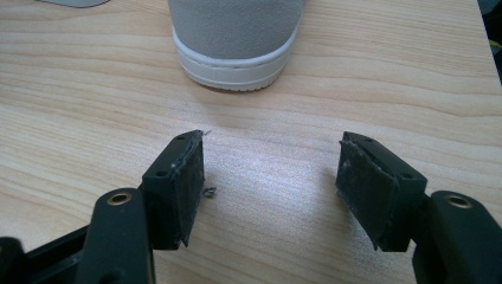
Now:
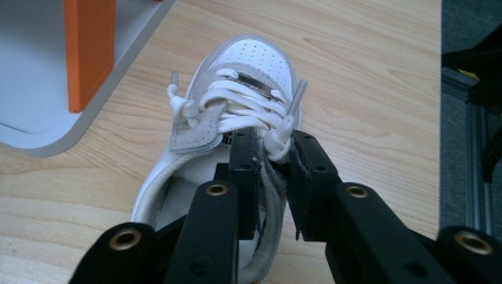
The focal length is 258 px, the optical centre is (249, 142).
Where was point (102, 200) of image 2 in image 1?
[141, 31]
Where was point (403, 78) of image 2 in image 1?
out of view
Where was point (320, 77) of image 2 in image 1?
out of view
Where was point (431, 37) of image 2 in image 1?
out of view
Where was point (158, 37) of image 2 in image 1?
out of view
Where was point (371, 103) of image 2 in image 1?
out of view
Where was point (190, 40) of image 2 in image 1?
out of view
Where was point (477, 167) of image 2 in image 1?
out of view
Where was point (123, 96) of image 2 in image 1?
out of view
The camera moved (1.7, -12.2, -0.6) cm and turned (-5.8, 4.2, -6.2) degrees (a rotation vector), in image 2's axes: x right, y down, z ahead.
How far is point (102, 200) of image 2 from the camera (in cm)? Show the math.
In image 1: (141, 31)
Lens distortion: small
With the camera's turn undone = (141, 31) rotated by (5.8, -4.2, 6.2) degrees = (127, -19)
Shift in y = -19 - 200 = -219 px
Pixels from centre = -19 - 142 = -161 px
Depth = (focal length * move down - pixels from centre * move ahead) / shift = (258 * (-12.2) - (-161) * (-0.6)) / (-219) = (-3147.6 - 96.6) / (-219) = -3244.2 / (-219) = 14.8 cm
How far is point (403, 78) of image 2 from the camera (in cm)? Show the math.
In image 1: out of view, so can't triangulate
Depth by eye: about 21.2 cm
